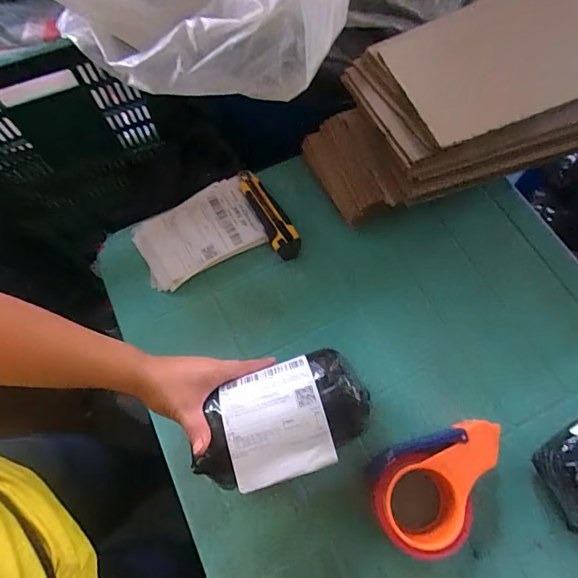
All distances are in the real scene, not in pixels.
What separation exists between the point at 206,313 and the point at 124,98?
0.344 meters

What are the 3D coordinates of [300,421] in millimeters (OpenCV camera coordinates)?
(12, 132, 404)

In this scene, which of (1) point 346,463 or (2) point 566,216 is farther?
(2) point 566,216

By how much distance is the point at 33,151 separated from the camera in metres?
0.617

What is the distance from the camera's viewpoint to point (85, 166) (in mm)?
674

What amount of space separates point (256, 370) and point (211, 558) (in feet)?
0.682

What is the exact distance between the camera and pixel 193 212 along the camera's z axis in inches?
23.06

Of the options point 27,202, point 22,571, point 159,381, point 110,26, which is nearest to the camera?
point 22,571

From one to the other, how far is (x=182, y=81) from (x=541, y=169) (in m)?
0.797

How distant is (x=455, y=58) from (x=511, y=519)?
0.586 meters

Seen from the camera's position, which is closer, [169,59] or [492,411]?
[169,59]

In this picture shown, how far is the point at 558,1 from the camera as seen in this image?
520 mm

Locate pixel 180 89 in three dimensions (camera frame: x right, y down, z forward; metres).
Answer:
(-0.119, -0.218, 0.444)

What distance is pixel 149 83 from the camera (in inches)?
17.98

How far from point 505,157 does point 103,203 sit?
65.5 cm

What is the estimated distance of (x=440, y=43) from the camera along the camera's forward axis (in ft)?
1.727

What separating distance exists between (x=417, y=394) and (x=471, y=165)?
28.9 cm

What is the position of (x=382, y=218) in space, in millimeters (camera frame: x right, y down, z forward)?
(128, -97, 556)

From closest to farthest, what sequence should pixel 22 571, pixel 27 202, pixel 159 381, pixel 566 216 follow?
pixel 22 571 < pixel 159 381 < pixel 27 202 < pixel 566 216

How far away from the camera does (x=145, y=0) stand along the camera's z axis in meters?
0.460

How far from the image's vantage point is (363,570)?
1.440 feet

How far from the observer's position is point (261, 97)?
1.519 feet

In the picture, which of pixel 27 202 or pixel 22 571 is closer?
pixel 22 571
